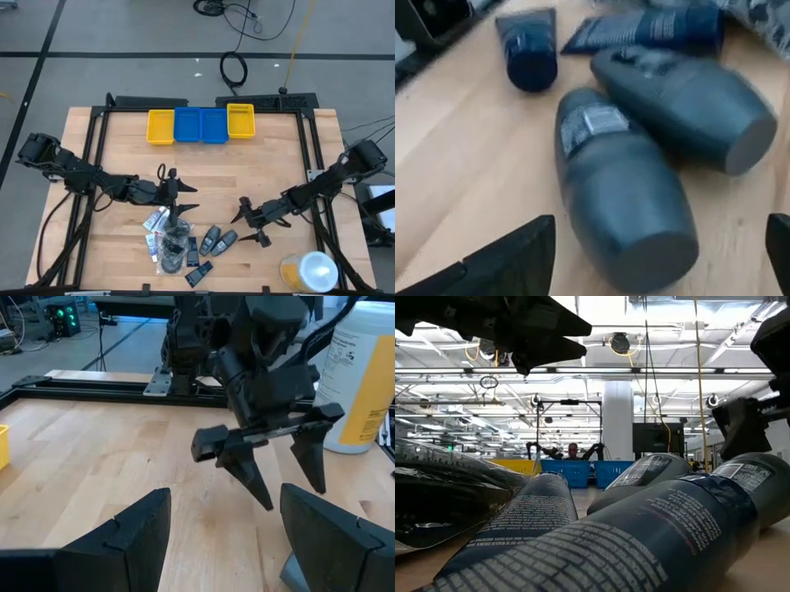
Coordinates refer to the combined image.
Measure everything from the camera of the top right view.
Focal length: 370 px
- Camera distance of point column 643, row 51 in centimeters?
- 18.8cm
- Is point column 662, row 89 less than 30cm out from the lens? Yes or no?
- yes
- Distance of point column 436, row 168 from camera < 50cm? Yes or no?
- yes
